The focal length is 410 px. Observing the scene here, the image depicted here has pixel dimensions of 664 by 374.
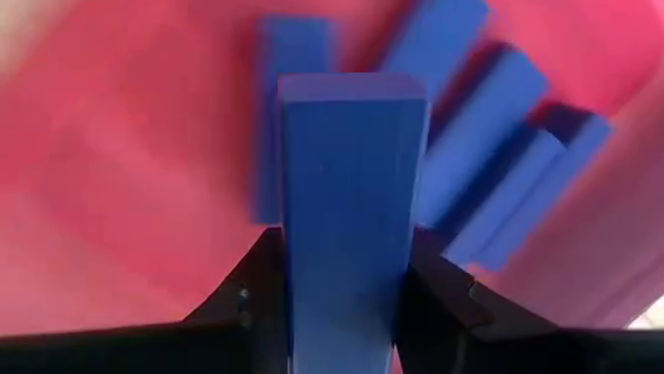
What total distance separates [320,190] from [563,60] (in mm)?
158

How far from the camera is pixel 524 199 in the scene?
0.178 meters

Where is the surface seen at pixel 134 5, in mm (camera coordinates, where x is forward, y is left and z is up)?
(133, 67, 61)

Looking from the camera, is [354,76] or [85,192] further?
[85,192]

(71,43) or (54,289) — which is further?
(54,289)

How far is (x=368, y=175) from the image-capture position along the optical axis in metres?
0.070

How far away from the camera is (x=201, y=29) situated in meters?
0.141

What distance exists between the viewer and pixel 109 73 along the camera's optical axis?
5.48 inches

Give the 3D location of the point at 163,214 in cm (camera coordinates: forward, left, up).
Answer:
(16.4, 6.9, -1.1)

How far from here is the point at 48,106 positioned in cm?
13.8

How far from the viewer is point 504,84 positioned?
16.4 centimetres

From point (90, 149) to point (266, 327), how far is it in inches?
4.81

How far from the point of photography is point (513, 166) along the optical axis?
171 millimetres

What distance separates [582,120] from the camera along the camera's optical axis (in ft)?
0.579

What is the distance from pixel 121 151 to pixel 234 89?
0.160 feet

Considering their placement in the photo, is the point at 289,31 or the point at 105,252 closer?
the point at 289,31

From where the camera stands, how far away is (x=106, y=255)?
165mm

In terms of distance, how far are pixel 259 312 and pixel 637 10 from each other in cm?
20.1

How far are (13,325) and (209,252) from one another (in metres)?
0.088

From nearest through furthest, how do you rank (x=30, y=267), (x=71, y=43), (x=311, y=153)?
(x=311, y=153) → (x=71, y=43) → (x=30, y=267)

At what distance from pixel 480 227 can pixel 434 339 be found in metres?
0.112

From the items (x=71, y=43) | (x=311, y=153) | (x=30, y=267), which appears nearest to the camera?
(x=311, y=153)

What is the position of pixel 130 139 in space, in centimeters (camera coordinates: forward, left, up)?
(15.0, 7.6, 1.8)
